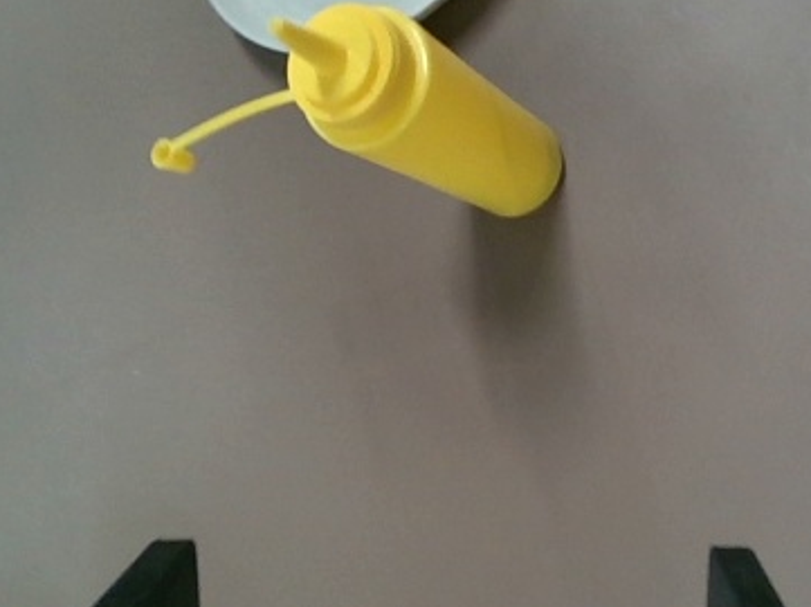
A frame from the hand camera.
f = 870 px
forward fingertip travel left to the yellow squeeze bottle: 10.9 cm
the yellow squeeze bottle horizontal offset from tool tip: left: 2.8 cm
